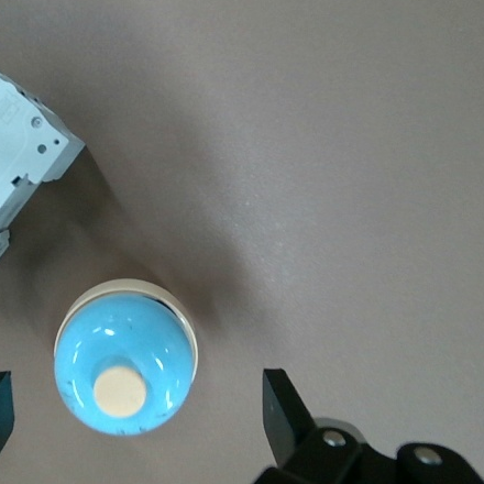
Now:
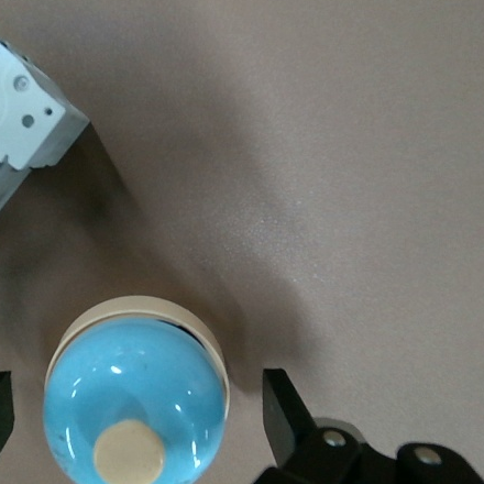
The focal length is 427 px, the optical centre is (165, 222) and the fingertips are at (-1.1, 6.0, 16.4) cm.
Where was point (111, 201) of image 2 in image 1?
[103, 206]
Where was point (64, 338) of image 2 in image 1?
[69, 311]
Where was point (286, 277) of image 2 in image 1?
[241, 261]
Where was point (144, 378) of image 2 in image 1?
[131, 338]
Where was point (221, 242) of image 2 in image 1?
[189, 235]
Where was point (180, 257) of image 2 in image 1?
[157, 248]
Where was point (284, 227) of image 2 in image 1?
[237, 222]
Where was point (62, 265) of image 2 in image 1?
[65, 256]
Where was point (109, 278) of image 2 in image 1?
[103, 265]
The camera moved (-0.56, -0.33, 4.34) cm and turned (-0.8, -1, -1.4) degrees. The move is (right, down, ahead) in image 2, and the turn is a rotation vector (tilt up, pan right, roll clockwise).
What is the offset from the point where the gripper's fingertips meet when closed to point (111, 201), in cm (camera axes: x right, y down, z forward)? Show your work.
Same point in image 1: (103, 206)
Lens distortion: small
Without the rotation = (103, 206) rotated by (0.8, 1, 1.4) degrees = (111, 199)
Shift in y = 199 - 201 = -2 px, too small to triangulate
Depth ≈ 14.6 cm
Right of the camera = (x - centre x) × depth / focal length = (111 - 165) × 14.6 / 427 = -1.8 cm
Down from the camera = (y - centre y) × depth / focal length = (201 - 222) × 14.6 / 427 = -0.7 cm
From the fingertips = (right, down, depth) - fingertips = (-1.8, -0.7, 14.6) - (-1.1, 6.0, 16.4) = (-0.7, -6.7, -1.8) cm
Is that point where the fingertips would close? no
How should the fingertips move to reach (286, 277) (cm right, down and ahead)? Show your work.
Same point in image 1: (241, 261)
Lens distortion: small
Without the rotation = (241, 261) rotated by (0.8, 1, 1.4) degrees = (248, 257)
Shift in x = 248 - 286 = -38 px
Pixels from centre = 248 - 165 = 83 px
Depth = (focal length × move right - pixels from centre × move ahead) / shift = (427 × (-0.56) - 83 × 4.34) / (-38) = (-239.12 - 360.22) / (-38) = -599.34 / (-38) = 15.8 cm
Right of the camera = (x - centre x) × depth / focal length = (286 - 165) × 15.8 / 427 = 4.5 cm
Down from the camera = (y - centre y) × depth / focal length = (277 - 222) × 15.8 / 427 = 2.0 cm
From the fingertips = (right, down, depth) - fingertips = (4.5, 2.0, 15.8) - (-1.1, 6.0, 16.4) = (5.6, -4.0, -0.6) cm
Is that point where the fingertips would close? no
